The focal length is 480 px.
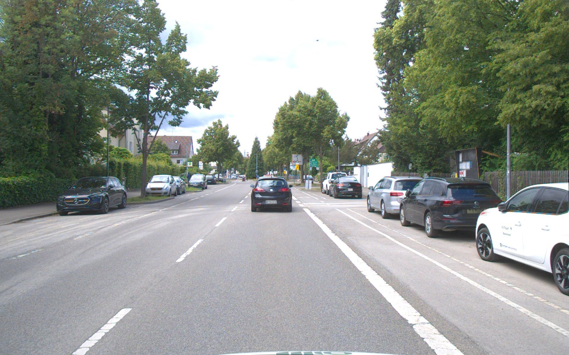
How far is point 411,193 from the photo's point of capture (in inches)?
560

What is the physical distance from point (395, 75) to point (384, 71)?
3090 millimetres

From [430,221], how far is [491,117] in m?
9.01

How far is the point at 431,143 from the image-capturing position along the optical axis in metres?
28.2

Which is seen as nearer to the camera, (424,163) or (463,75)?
(463,75)

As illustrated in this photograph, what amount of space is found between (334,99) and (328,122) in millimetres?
2131

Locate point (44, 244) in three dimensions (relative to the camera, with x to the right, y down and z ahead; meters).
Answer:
(-5.66, 1.54, 11.08)

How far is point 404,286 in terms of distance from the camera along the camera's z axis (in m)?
6.71

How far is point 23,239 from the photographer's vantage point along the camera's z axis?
39.5ft

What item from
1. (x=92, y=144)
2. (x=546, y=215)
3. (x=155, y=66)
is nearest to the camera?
(x=546, y=215)

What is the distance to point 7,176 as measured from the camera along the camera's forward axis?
919 inches

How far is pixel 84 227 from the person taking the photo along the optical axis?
14565mm

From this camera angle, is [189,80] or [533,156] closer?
[533,156]

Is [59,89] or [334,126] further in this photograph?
[334,126]

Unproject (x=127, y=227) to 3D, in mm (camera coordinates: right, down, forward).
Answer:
(-4862, 1533, 14404)

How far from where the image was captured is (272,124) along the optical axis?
225ft

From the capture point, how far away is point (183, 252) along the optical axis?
950cm

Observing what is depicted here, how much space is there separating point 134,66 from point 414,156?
18.7m

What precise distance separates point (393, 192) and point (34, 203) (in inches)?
676

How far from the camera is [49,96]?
83.1 ft

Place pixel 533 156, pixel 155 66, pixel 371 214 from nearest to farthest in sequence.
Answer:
pixel 533 156 → pixel 371 214 → pixel 155 66

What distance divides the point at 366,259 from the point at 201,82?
2162cm

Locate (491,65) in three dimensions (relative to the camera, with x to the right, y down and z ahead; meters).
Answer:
(7.39, -3.82, 17.51)
